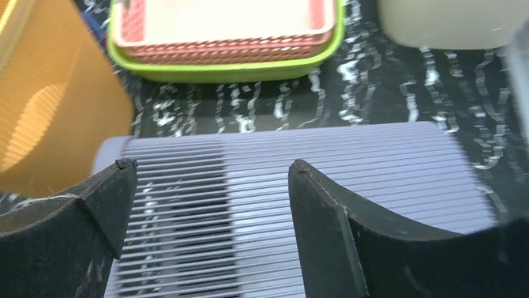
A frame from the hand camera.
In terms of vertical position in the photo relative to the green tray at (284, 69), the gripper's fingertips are further down.
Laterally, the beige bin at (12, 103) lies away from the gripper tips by 17.1cm to the left.
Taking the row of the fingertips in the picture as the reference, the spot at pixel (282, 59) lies above it.
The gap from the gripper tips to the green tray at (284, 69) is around 37.1cm.
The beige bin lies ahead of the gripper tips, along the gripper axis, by 11.6cm.
